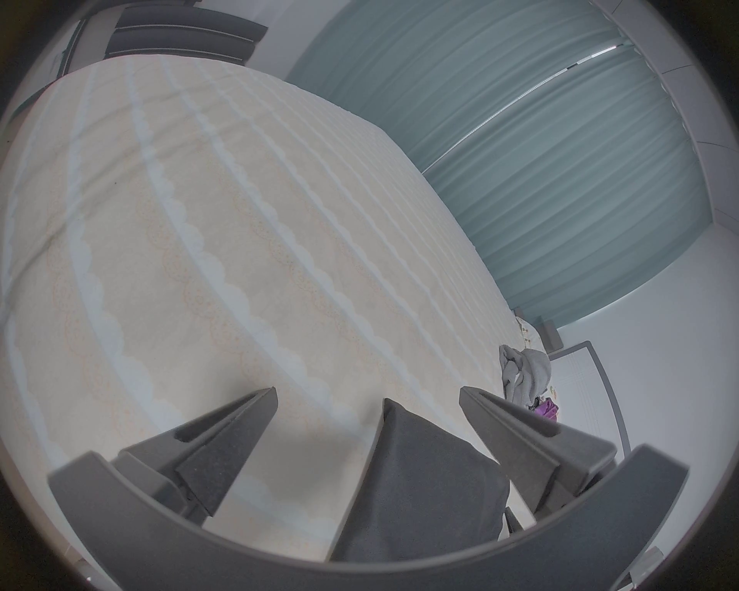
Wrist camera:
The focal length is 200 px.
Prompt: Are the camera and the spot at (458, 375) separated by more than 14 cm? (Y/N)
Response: Y

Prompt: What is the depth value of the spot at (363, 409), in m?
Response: 0.147 m.

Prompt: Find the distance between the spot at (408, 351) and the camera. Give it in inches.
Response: I'd estimate 8.6 in.

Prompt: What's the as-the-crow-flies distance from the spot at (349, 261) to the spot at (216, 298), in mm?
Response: Around 138 mm, point to point.

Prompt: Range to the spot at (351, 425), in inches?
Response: 5.3 in.

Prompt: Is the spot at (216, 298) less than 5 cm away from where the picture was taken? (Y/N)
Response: N

